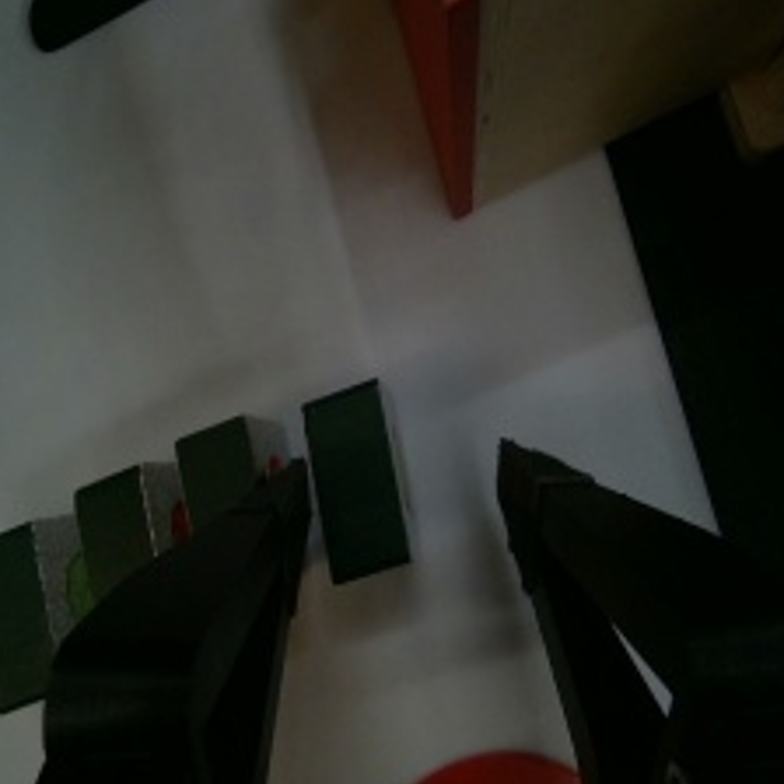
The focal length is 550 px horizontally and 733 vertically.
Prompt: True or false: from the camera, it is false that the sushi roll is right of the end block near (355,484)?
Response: true

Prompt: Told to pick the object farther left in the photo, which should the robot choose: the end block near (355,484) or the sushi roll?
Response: the sushi roll

